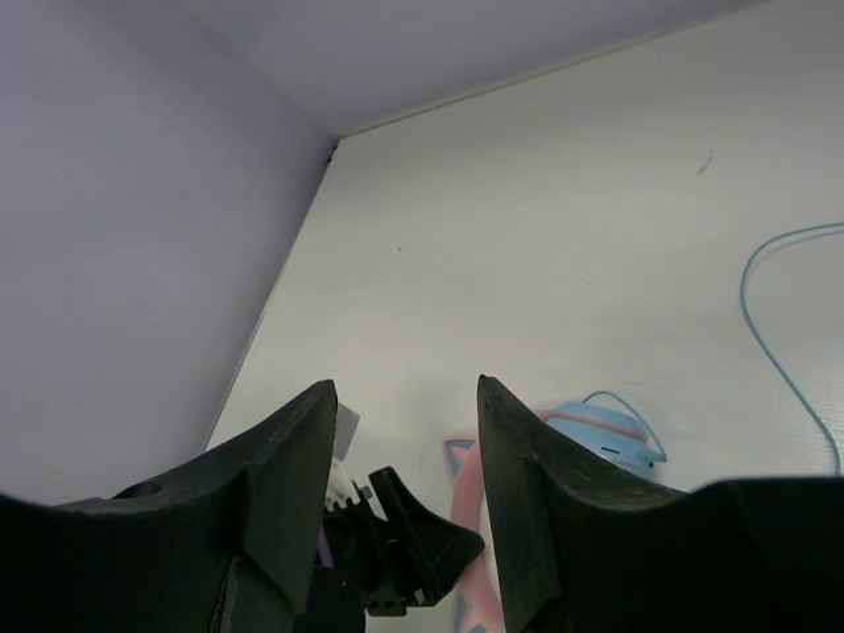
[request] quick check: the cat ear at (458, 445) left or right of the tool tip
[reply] right
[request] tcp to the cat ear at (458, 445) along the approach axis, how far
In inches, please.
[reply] 5.9
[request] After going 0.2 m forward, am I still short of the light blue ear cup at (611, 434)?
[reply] no
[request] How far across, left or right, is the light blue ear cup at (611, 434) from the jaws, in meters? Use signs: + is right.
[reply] +0.129
